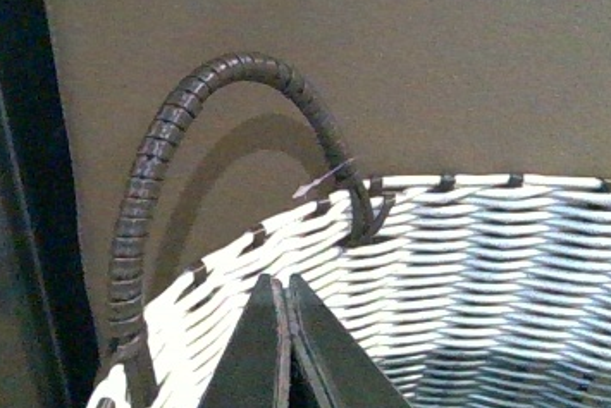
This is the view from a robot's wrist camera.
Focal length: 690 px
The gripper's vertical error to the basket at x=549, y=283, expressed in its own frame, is 16.8 cm down.
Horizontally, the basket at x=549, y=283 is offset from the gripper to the right.
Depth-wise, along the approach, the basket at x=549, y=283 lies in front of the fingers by 18.7 cm.
